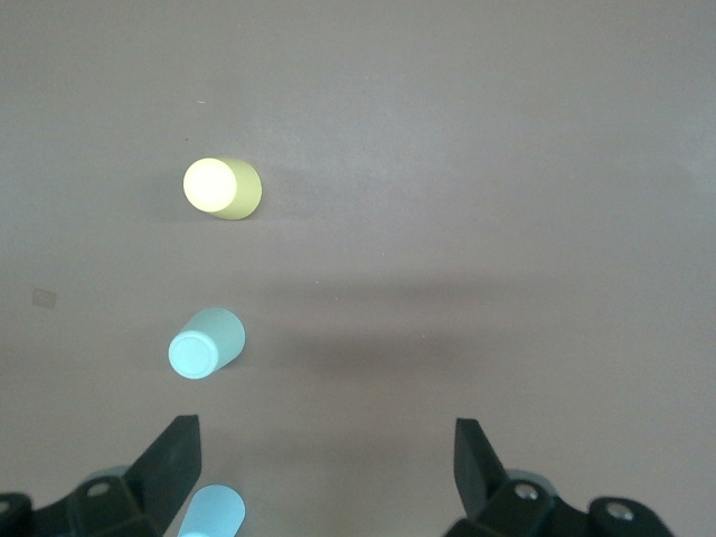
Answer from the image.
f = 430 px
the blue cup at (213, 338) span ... 97 mm
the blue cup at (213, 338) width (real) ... 64 mm
